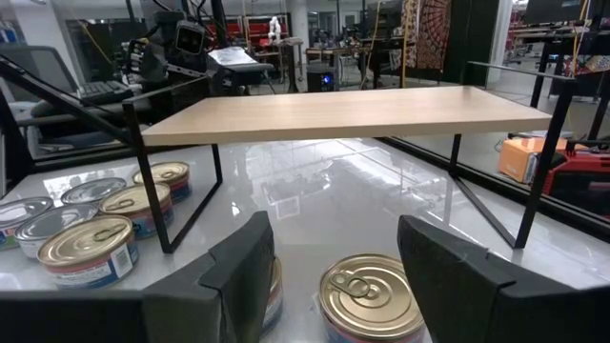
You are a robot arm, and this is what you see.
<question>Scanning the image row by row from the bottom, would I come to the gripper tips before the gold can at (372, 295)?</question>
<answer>No.</answer>
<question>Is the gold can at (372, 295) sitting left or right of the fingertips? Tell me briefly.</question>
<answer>The answer is right.</answer>
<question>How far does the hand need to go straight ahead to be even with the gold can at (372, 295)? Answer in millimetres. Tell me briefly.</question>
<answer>95 mm.</answer>
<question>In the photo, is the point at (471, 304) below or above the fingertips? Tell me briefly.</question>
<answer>In the photo, the point at (471, 304) is below the fingertips.</answer>
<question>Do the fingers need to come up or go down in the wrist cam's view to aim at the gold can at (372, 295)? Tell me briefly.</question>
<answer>Go down.</answer>
